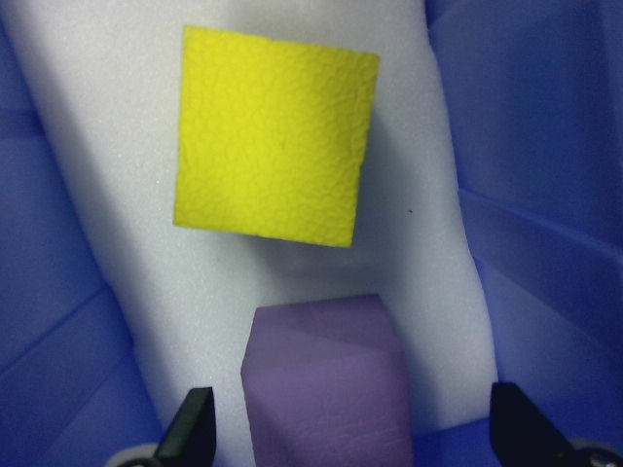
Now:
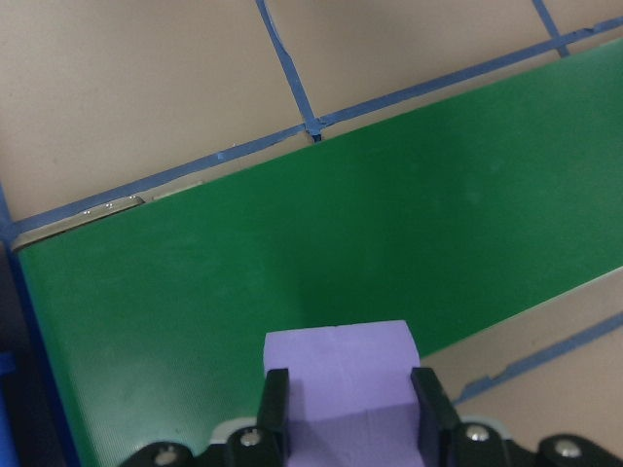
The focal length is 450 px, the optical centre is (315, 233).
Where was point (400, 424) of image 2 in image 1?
moved
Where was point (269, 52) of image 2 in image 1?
out of view
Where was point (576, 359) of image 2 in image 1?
out of view
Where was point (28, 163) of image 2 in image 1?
out of view
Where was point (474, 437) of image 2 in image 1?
on the gripper
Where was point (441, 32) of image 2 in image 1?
out of view
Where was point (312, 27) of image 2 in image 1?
out of view
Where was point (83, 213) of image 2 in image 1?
out of view
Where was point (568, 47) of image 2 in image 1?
out of view
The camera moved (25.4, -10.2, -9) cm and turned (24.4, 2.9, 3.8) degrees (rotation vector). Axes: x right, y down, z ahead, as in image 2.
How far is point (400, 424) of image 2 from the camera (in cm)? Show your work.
In image 1: it moved, so can't triangulate
Estimated depth ≈ 13.6 cm
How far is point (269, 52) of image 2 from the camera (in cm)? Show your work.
In image 1: out of view, so can't triangulate
Estimated depth ≈ 36.9 cm
